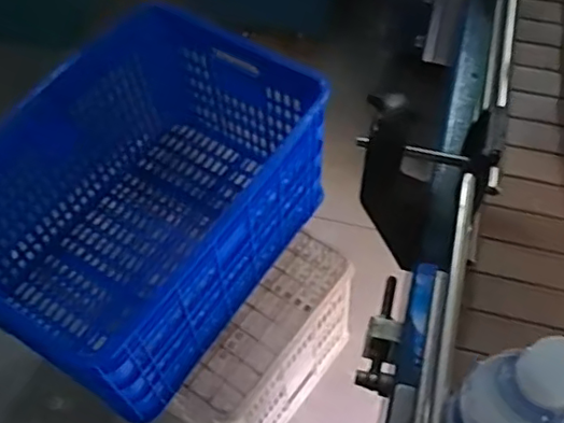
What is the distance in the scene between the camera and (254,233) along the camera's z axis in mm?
1052

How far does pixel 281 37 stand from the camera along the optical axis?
2.003 metres

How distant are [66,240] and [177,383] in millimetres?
406

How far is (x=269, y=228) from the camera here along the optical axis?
3.654 feet

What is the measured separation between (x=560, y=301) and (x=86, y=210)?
0.980 m

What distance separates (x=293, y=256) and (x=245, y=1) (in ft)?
3.309

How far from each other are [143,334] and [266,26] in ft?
4.331

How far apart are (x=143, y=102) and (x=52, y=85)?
9.80 inches

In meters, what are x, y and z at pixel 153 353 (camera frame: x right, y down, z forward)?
(-0.193, 0.213, 0.930)

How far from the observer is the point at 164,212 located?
4.187 feet

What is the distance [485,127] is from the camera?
0.523 metres

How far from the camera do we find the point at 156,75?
1.316 meters

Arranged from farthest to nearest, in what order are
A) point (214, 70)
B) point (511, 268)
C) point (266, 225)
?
1. point (214, 70)
2. point (266, 225)
3. point (511, 268)

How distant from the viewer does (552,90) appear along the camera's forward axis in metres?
0.667

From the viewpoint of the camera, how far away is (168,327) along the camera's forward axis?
0.932 meters

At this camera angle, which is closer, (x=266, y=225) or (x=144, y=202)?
(x=266, y=225)

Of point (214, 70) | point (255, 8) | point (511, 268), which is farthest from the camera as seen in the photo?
point (255, 8)

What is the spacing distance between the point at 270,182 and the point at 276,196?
71 millimetres

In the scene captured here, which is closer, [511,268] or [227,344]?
[511,268]

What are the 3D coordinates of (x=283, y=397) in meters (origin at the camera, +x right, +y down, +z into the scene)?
(0.003, 0.384, 1.271)

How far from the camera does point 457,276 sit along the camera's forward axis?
452 millimetres

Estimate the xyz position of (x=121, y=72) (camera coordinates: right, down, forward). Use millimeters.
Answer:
(-307, -263, 1221)

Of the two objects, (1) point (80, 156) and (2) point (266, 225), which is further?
(1) point (80, 156)
